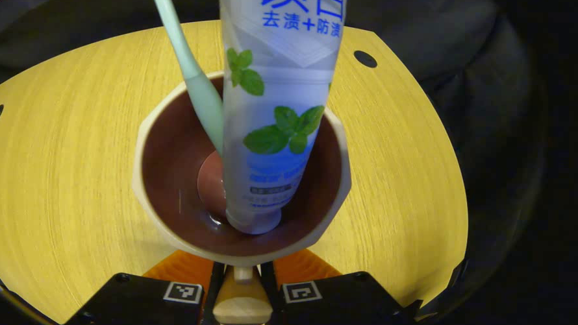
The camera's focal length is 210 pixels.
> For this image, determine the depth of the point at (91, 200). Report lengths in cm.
Its depth is about 21.0 centimeters.
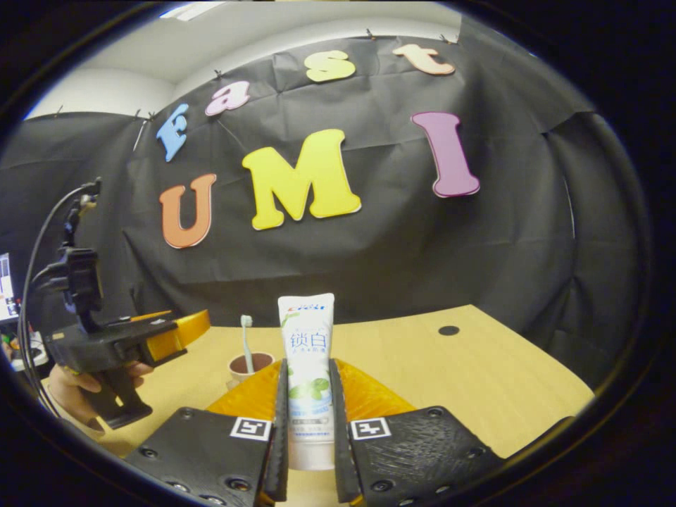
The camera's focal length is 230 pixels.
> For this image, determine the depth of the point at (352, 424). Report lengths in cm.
Its depth is about 5.7 centimeters.
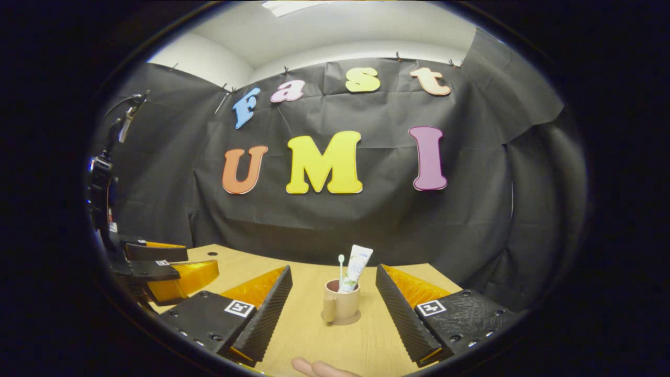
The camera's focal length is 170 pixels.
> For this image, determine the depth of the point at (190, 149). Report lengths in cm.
Its depth is about 75.6 centimeters.
